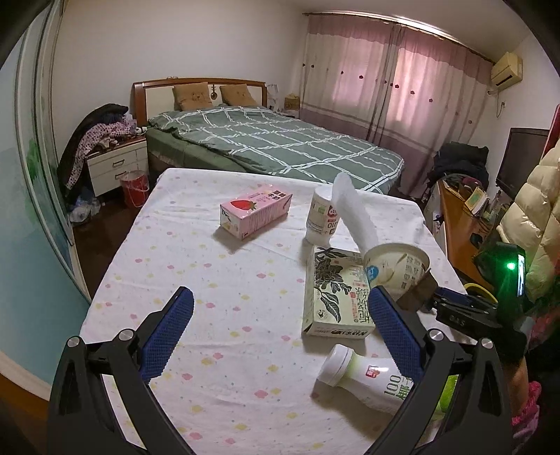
Query: At what distance from the camera does the spot at pixel (427,89) appear in cm? No need to be exact.
Result: Roughly 188 cm from the viewpoint.
Query: Quick one: depth of the red bucket at (134,183) in cm? No need to be exact.
Result: 143 cm, roughly.
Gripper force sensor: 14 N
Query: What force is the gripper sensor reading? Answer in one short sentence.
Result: The gripper force sensor reads 14 N.
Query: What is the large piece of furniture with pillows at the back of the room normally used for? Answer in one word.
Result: Sleeping
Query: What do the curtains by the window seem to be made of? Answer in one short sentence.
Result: They seem to be made of fabric.
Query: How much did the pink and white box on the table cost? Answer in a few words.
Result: Can't tell from the photo.
